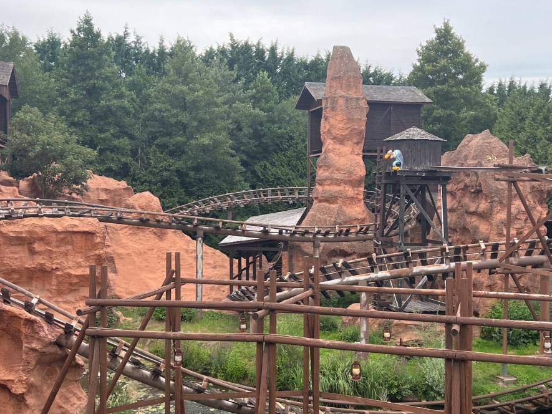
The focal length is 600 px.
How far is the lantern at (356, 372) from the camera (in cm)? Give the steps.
Opposite edges: (355, 361), (356, 381)
Actual span ≈ 32.6 cm
Apparent span = √((356 - 355)² + (381 - 361)²) = 20 px
Distance from the camera = focal length · actual span / apparent span = 600 · 32.6 / 20 = 978.0 cm
